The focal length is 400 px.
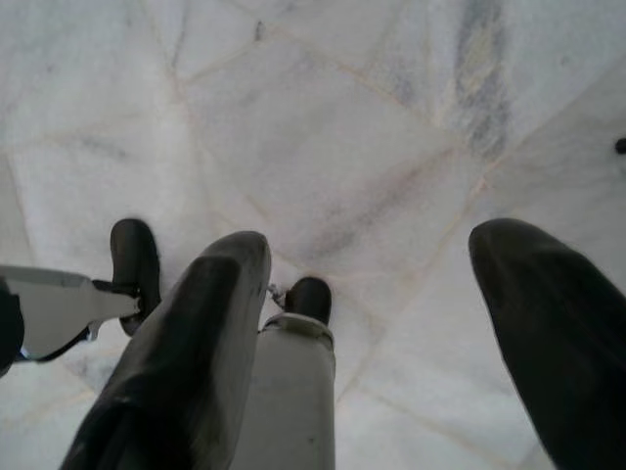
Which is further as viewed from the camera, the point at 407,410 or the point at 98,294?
the point at 407,410

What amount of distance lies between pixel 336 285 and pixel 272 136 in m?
0.26

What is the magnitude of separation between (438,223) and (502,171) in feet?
0.42

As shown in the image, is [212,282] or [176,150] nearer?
[212,282]

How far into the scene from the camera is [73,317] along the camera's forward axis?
44.4 centimetres

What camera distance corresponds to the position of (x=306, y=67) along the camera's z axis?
624 mm

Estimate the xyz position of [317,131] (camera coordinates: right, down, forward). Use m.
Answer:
(0.013, -0.156, 0.627)

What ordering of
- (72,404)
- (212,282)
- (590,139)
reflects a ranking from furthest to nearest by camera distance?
(72,404)
(590,139)
(212,282)

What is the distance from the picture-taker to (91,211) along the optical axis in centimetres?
66.1

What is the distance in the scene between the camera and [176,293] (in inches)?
2.70

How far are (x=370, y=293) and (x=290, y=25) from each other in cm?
44.3

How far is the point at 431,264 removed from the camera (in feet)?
2.03

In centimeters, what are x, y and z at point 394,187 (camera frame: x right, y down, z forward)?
(13.5, -6.6, 61.9)

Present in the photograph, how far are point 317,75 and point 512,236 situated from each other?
59.2cm

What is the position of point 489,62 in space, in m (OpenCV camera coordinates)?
(0.280, -0.259, 0.604)

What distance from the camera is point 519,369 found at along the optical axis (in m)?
0.08

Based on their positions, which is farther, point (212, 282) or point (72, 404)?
point (72, 404)

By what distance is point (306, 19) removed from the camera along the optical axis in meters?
0.62

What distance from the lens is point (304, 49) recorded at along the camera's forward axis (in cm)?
62.3

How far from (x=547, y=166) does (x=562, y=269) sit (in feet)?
2.08

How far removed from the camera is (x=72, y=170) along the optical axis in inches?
26.00

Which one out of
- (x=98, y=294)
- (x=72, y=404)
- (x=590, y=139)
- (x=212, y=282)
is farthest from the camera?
(x=72, y=404)

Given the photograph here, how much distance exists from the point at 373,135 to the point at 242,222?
0.25m
